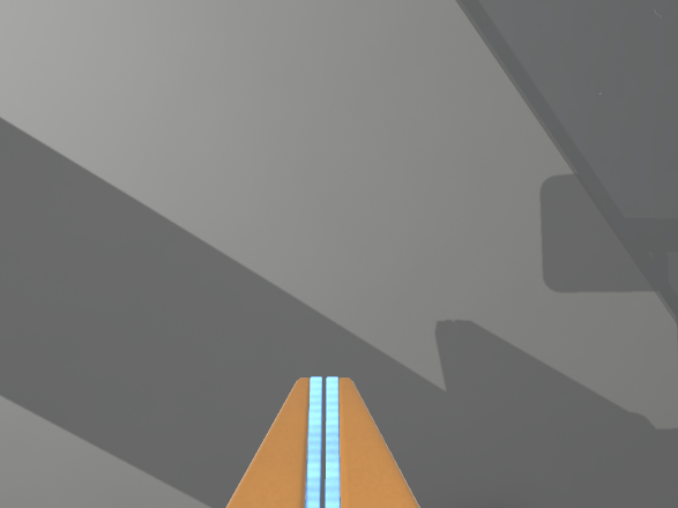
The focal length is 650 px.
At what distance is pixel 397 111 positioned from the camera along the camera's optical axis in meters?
0.205

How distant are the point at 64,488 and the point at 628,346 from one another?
20.2cm

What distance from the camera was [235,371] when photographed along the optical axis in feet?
0.713

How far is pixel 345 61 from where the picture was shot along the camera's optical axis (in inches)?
7.86

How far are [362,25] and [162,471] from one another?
0.160 m

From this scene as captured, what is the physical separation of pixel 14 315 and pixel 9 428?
3.9 centimetres

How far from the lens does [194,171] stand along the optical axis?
202mm

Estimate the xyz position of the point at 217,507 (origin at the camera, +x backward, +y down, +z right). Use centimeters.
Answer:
(-22.8, 8.9, -4.2)

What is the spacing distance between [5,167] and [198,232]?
2.33 inches

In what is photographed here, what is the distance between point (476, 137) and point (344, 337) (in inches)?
3.10

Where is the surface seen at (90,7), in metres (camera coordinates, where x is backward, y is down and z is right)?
(-0.188, -0.071, -0.071)

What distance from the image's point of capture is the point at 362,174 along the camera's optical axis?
208 millimetres

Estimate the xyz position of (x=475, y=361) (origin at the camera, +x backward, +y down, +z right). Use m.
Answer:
(-0.227, 0.038, 0.048)

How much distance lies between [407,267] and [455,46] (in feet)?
0.235

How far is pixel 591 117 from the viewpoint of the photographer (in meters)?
1.169

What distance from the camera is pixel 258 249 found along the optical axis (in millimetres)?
209

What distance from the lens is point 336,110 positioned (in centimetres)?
20.3

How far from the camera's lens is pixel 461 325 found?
0.224 meters
